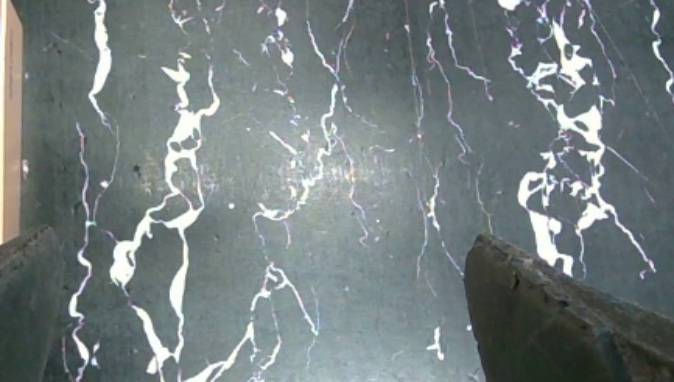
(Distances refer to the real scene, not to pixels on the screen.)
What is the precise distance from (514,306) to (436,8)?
0.276 m

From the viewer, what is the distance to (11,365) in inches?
4.57

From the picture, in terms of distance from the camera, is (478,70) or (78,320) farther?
(478,70)

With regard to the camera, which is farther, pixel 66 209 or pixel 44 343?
pixel 66 209

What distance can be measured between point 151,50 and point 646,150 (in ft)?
0.920

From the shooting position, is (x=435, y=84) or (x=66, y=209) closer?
(x=66, y=209)

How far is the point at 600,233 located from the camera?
382 millimetres

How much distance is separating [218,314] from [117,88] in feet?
0.392

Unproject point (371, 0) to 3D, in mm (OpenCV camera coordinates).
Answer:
(18, -102, 361)

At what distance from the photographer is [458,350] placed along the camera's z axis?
1.151ft

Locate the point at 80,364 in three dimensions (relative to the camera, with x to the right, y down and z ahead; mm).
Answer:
(-117, 79, 299)

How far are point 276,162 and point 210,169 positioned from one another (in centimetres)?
3.3

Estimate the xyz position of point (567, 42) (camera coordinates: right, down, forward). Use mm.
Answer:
(130, -84, 392)

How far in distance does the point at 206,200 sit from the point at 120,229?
0.141 ft

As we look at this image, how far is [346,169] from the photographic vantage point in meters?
0.346

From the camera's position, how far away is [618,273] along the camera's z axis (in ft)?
1.254

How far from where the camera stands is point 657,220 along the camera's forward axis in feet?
1.291

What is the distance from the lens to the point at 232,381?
12.49 inches

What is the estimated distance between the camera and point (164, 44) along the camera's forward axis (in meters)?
0.327

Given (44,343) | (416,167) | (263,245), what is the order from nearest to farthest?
1. (44,343)
2. (263,245)
3. (416,167)

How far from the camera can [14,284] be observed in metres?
0.116

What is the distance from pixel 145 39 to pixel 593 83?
250mm

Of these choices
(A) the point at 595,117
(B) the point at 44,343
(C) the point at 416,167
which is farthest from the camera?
(A) the point at 595,117
